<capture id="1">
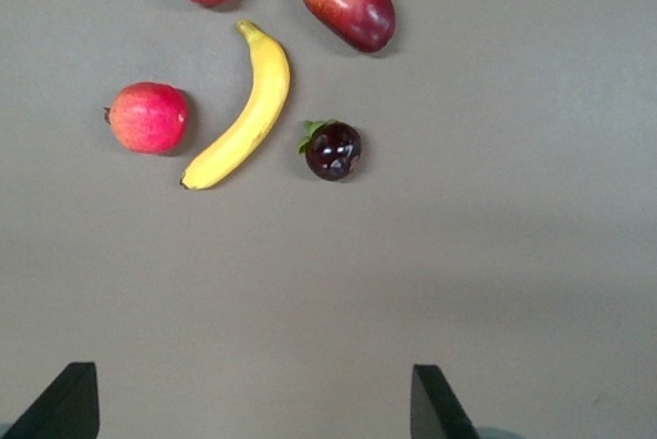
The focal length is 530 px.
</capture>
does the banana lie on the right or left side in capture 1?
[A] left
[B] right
A
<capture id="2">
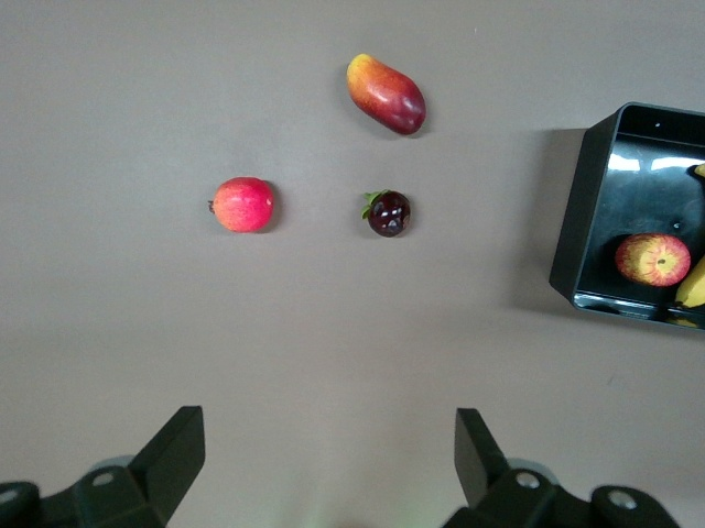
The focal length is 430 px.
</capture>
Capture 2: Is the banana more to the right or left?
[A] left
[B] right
B
